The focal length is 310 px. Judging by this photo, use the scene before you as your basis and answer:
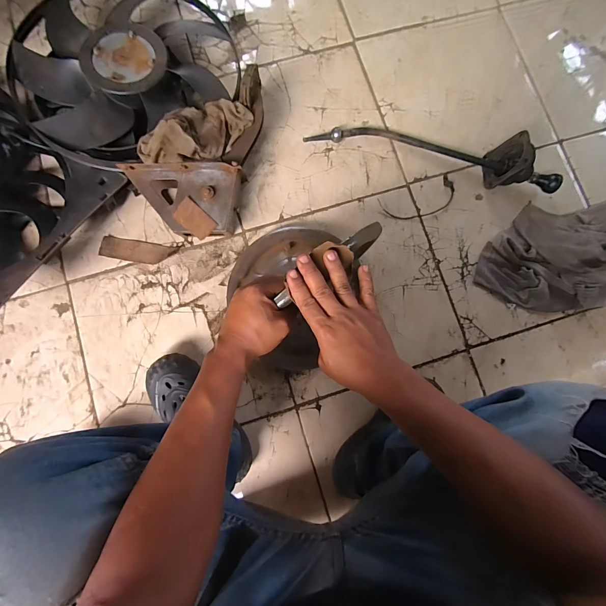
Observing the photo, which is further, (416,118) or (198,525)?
(416,118)

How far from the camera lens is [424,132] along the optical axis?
29.23 inches

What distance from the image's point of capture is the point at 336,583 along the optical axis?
0.318m

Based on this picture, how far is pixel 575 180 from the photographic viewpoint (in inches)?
28.95

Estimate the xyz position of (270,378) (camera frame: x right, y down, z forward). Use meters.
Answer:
(-0.071, 0.162, 0.672)

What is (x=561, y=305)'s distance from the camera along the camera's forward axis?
27.44 inches

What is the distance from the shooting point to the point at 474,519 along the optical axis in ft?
0.917

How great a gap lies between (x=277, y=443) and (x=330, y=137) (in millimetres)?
690

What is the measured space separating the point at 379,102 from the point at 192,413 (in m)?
0.789

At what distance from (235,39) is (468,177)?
651 millimetres

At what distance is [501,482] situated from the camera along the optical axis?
25.9cm

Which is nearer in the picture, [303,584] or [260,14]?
[303,584]

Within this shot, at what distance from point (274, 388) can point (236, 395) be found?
0.345m

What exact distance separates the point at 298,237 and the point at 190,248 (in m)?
0.247

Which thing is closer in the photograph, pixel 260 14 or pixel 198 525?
pixel 198 525

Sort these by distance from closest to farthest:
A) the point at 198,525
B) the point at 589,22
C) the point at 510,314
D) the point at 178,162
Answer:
the point at 198,525
the point at 178,162
the point at 510,314
the point at 589,22

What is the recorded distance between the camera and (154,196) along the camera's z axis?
2.104 ft

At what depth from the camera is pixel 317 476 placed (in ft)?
2.097

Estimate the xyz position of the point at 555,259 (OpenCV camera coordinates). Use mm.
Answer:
(550, -94, 679)

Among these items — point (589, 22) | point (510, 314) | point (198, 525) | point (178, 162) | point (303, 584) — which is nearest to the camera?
point (198, 525)

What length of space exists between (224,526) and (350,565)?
138 millimetres

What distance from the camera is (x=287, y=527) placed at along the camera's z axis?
0.356m

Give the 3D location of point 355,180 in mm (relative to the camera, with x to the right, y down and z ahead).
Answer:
(124, -287, 731)
